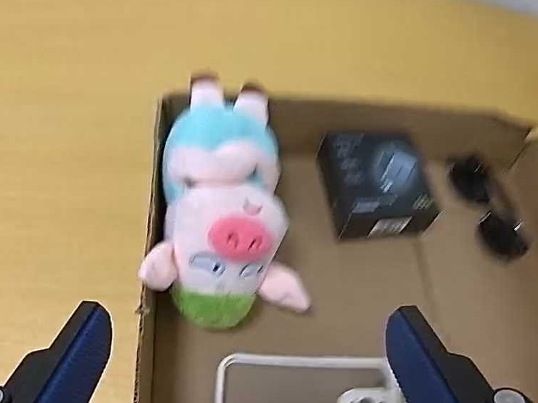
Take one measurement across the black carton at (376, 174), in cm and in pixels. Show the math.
Actual size ≈ 11.0 cm
Endpoints: (365, 131), (392, 236)
Size in the image = √((392 - 365)² + (236 - 131)²) = 108 px
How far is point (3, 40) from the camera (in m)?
0.548
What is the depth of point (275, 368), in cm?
34.1
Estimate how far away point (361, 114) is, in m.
0.437
